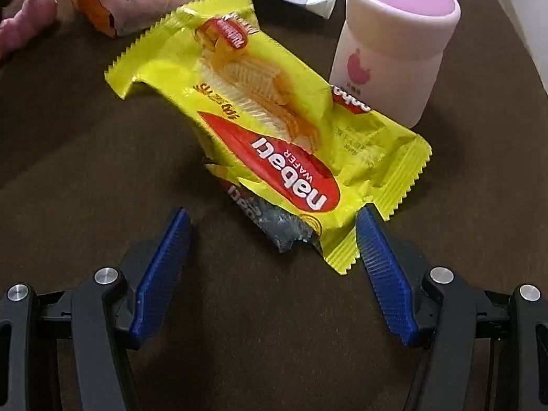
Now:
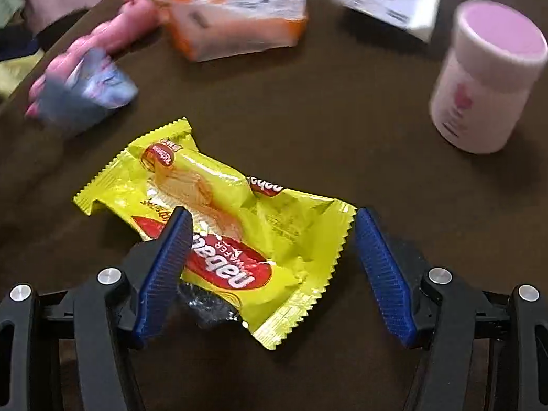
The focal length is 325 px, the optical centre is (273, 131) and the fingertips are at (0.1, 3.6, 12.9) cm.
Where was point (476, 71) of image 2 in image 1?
[371, 38]
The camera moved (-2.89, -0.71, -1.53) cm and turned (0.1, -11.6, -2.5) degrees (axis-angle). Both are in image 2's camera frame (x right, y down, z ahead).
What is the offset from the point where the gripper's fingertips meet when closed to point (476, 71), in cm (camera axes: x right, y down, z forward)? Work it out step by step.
In image 1: (371, 38)
Lens distortion: too large to triangulate
Depth by eye ≈ 12.4 cm
Right of the camera ≈ 9.2 cm
Down from the camera ≈ -2.7 cm
From the fingertips = (right, down, depth) − fingertips = (9.2, -2.7, 12.4) − (0.1, 3.6, 12.9) = (9.1, -6.3, -0.5) cm
Between the fingers? no
